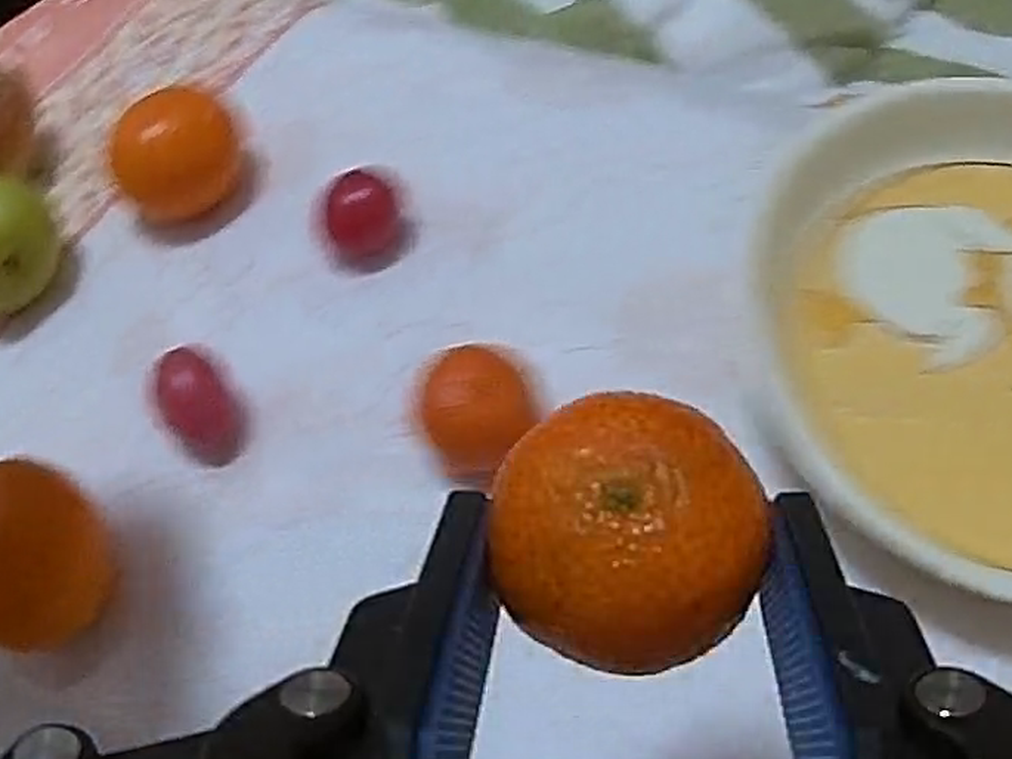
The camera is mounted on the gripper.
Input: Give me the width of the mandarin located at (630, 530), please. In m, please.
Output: 0.034 m
